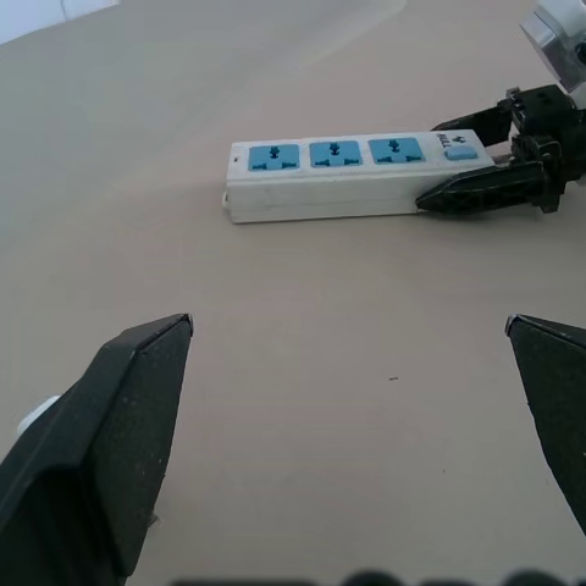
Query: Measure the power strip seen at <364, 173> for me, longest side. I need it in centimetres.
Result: around 16.2 cm
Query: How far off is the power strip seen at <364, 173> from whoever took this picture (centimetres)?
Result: around 31.8 cm
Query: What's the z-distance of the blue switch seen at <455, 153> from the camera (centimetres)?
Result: around 32.3 cm
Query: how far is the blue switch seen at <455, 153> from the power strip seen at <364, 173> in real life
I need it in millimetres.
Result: around 64 mm
